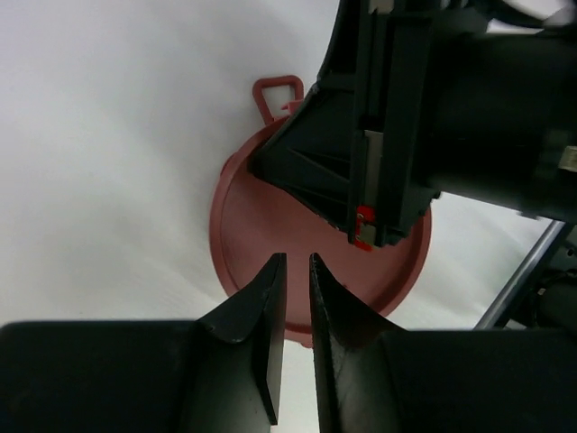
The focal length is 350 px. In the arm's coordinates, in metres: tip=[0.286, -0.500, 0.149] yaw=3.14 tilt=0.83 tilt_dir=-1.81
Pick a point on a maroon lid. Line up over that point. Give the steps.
Maroon lid: at (257, 221)
Going straight down, the gripper lands at: (269, 240)
Error right in the image ≈ -0.008 m
Error up in the image ≈ 0.012 m
Image right, in the arm's axes = (cos(yaw), sin(yaw)) = (cos(3.14), sin(3.14)) = (-1.000, 0.002)
Image up, in the arm's axes = (-sin(yaw), cos(yaw)) = (-0.002, -1.000)
Move = error right × image right + error up × image up = -0.008 × (-1.000, 0.002) + 0.012 × (-0.002, -1.000) = (0.008, -0.012) m
New position = tip + move = (0.286, -0.500) + (0.008, -0.012) = (0.294, -0.512) m
Distance to move = √(0.008² + (-0.012)²) = 0.014 m
Lined up before the move (within 0.02 m)? 0.014 < 0.02, so yes
